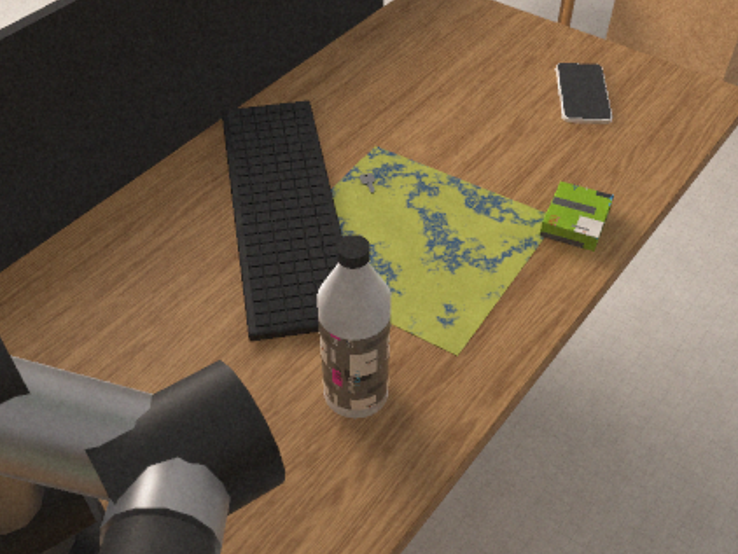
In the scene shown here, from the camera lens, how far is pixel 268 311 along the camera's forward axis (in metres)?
0.959

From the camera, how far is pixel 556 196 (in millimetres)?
1077

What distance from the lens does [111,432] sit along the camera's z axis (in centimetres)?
51.9

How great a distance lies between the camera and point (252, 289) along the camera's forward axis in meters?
0.979

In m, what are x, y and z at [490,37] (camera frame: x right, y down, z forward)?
(0.196, -0.386, 1.387)

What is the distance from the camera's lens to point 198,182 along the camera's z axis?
3.735 feet

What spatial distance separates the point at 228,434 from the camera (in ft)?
1.739

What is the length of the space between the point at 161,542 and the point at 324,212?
2.125 ft

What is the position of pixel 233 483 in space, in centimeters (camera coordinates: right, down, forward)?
(-8.8, 13.3, 53.3)

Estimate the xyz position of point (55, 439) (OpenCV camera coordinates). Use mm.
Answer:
(-194, 100, 509)

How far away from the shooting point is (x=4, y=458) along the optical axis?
0.508 meters

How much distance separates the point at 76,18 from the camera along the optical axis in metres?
1.081

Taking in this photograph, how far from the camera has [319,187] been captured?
3.623 ft

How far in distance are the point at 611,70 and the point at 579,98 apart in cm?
10.7

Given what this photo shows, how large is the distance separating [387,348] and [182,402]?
0.317 metres
